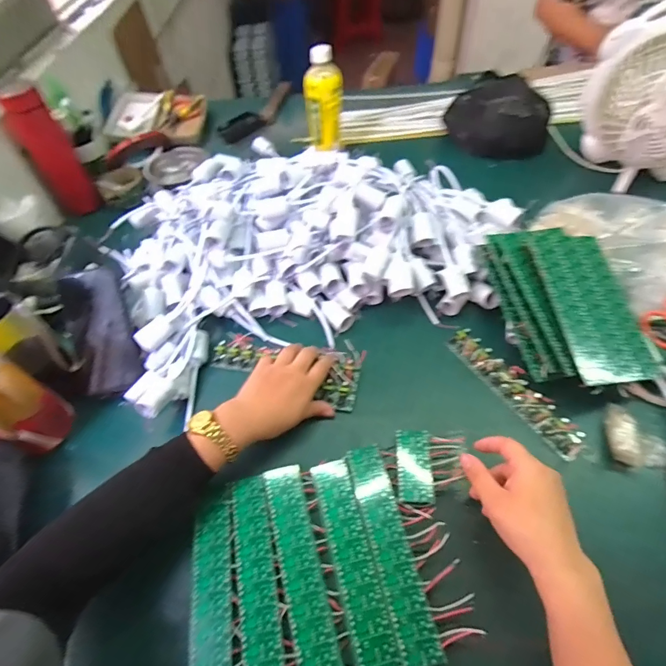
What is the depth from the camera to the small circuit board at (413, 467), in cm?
45.9
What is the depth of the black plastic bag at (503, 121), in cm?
87.1
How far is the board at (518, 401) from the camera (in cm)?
51.6
